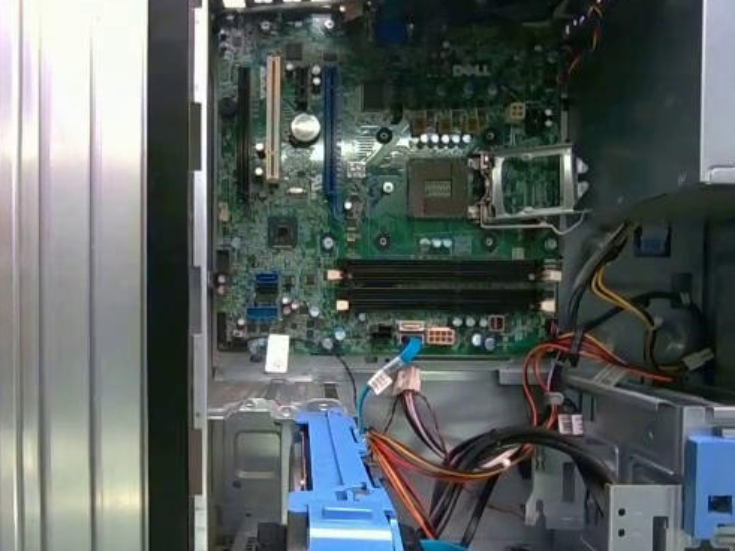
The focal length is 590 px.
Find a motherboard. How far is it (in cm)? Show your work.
Location: (395, 174)
Opposite edges: (389, 350), (399, 32)
Span in pixels = √((399 − 389)² + (350 − 32)²) = 318 px
Physical span ≈ 22.7 cm
Distance from the camera = focal length × physical span ÷ span in pixels = 590 × 22.7 ÷ 318 = 42.1 cm
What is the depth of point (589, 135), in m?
0.39
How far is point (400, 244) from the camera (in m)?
0.42
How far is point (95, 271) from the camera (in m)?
0.45
